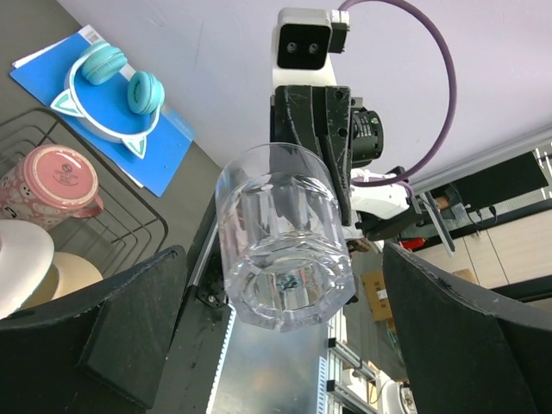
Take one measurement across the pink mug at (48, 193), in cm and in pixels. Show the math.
Physical size ≈ 9.8 cm
Edge pixels: (35, 148), (57, 224)
Apparent size = √((57 - 35)² + (224 - 148)²) = 79 px
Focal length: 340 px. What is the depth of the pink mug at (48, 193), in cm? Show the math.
Depth = focal length · physical size / apparent size = 340 · 9.8 / 79 = 42.2 cm
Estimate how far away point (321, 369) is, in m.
0.938
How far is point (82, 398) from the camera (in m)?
0.077
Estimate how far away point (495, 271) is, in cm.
385.1
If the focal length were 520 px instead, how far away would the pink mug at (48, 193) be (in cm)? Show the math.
Depth = focal length · physical size / apparent size = 520 · 9.8 / 79 = 64.5 cm
